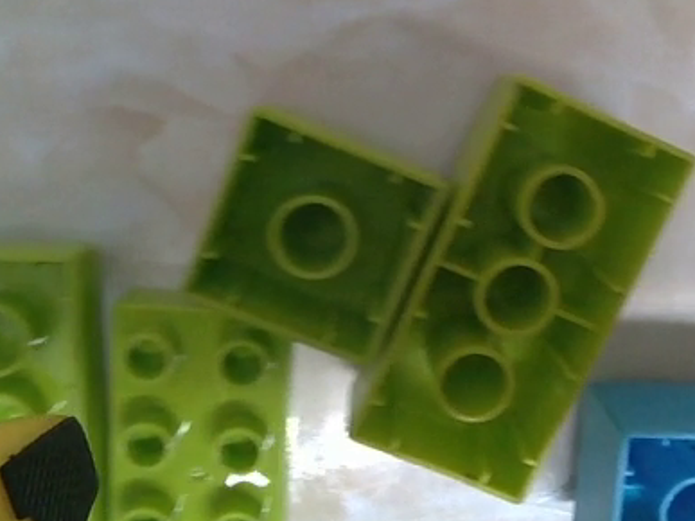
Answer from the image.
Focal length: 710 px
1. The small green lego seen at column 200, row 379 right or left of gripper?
left
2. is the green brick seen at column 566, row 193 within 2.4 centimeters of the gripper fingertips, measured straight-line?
nope
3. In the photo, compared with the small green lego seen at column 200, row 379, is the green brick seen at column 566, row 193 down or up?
up
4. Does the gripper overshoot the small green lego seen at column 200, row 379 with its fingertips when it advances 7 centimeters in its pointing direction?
yep
